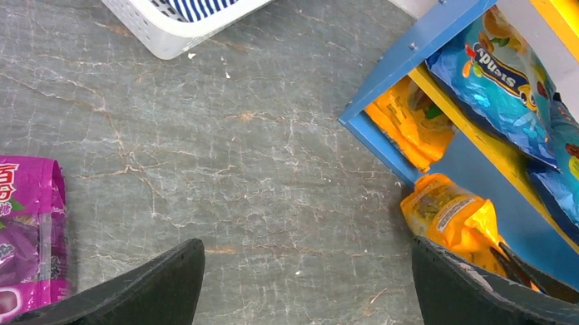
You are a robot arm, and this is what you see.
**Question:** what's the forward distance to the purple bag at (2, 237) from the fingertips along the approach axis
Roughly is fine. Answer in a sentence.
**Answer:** The purple bag at (2, 237) is 61mm ahead.

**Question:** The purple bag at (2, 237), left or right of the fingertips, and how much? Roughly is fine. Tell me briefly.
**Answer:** About 216mm left.

